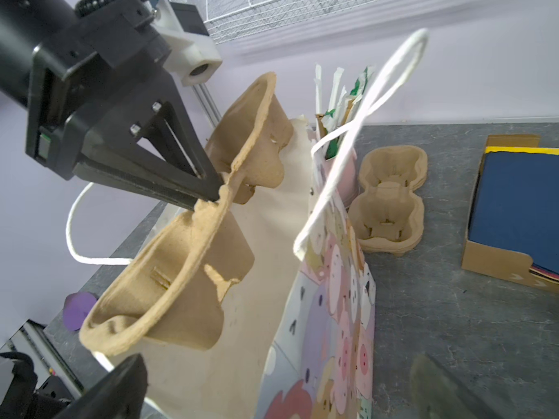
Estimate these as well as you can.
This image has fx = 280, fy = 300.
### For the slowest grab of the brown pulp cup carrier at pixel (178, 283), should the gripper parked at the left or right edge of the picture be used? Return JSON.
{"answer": "right"}

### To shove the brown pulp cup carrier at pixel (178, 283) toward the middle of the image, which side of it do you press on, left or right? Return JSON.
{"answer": "left"}

